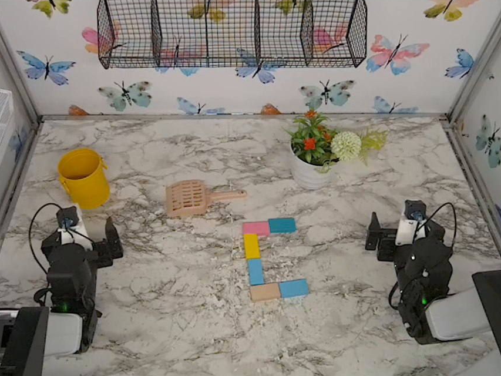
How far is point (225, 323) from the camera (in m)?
0.88
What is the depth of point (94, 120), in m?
1.24
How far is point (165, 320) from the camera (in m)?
0.88
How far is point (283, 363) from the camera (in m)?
0.83
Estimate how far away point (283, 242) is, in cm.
99.3
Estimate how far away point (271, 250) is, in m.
0.98
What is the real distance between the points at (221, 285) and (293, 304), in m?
0.15
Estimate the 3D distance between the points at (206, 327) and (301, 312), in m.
0.19
